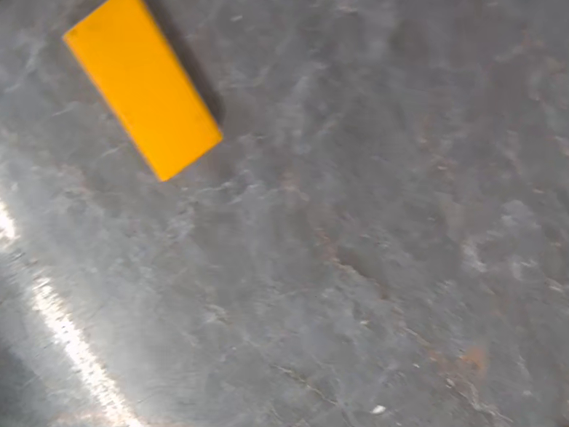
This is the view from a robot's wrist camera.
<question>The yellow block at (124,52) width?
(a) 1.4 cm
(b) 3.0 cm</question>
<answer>b</answer>
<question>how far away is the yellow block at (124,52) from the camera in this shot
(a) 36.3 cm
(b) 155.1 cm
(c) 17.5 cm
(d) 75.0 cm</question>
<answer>c</answer>
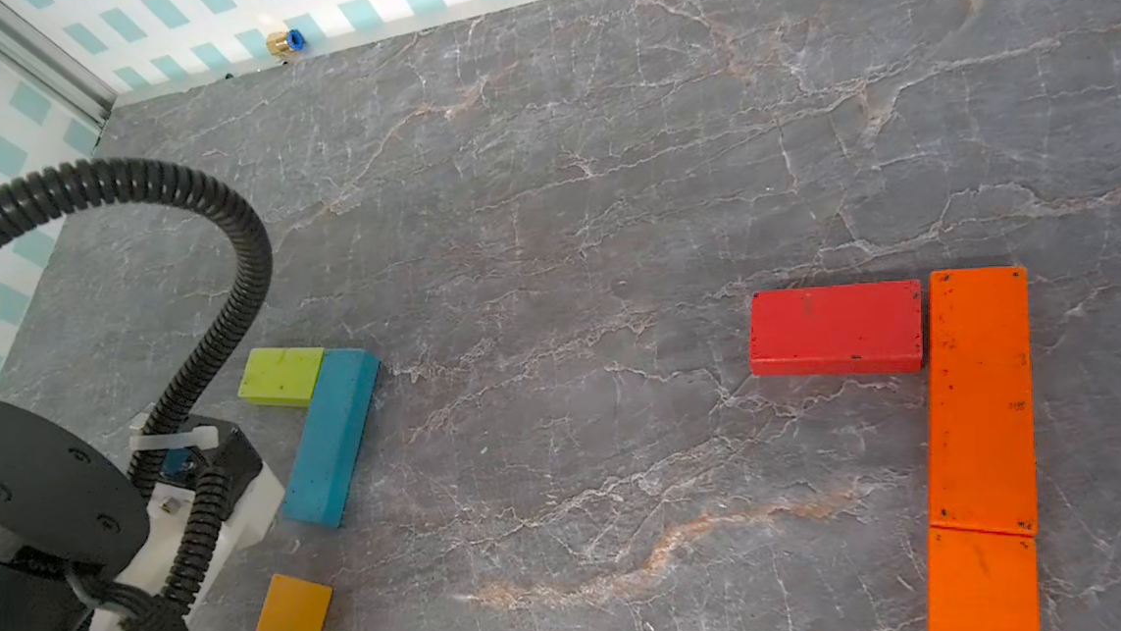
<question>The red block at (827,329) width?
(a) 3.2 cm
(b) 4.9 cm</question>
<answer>a</answer>
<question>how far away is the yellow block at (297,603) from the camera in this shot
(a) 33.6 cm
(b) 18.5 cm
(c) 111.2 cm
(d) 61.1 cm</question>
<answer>a</answer>
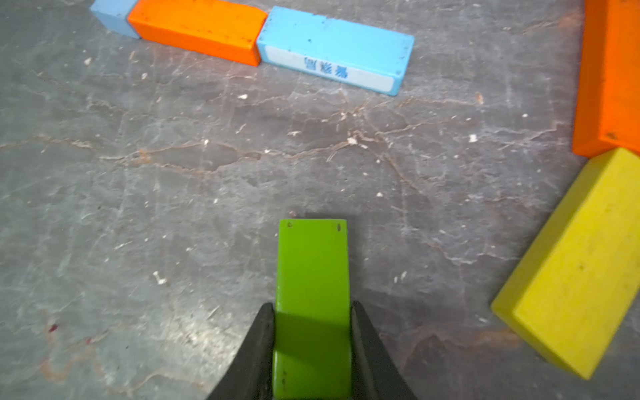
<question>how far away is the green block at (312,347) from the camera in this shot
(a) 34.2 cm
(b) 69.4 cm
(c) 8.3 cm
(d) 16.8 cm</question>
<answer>c</answer>
